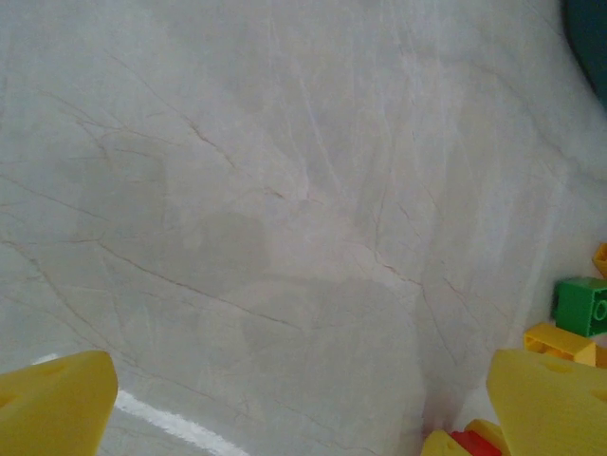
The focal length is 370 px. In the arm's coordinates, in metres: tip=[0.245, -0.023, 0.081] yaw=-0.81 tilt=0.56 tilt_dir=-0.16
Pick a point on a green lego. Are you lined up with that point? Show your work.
Green lego: at (580, 313)
Where the gripper would land: (227, 298)
Error right in the image ≈ 0.216 m
Error up in the image ≈ -0.034 m
Image right, in the arm's axes = (cos(yaw), sin(yaw)) = (cos(-0.81), sin(-0.81)) = (0.689, -0.724)
Image up, in the arm's axes = (-sin(yaw), cos(yaw)) = (0.724, 0.689)
Move = error right × image right + error up × image up = 0.216 × (0.689, -0.724) + (-0.034) × (0.724, 0.689) = (0.124, -0.180) m
New position = tip + move = (0.245, -0.023) + (0.124, -0.180) = (0.369, -0.203) m
Length of the move = √(0.124² + (-0.180)²) = 0.219 m
Lined up (within 0.02 m)? 0.219 ≥ 0.02, so no
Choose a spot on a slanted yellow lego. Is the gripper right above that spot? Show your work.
Slanted yellow lego: at (544, 337)
Where the gripper would land: (227, 298)
Error right in the image ≈ 0.195 m
Error up in the image ≈ -0.049 m
Image right, in the arm's axes = (cos(yaw), sin(yaw)) = (cos(-0.81), sin(-0.81)) = (0.689, -0.724)
Image up, in the arm's axes = (-sin(yaw), cos(yaw)) = (0.724, 0.689)
Move = error right × image right + error up × image up = 0.195 × (0.689, -0.724) + (-0.049) × (0.724, 0.689) = (0.099, -0.175) m
New position = tip + move = (0.245, -0.023) + (0.099, -0.175) = (0.344, -0.198) m
Length of the move = √(0.099² + (-0.175)²) = 0.201 m
Lined up (within 0.02 m)? 0.201 ≥ 0.02, so no
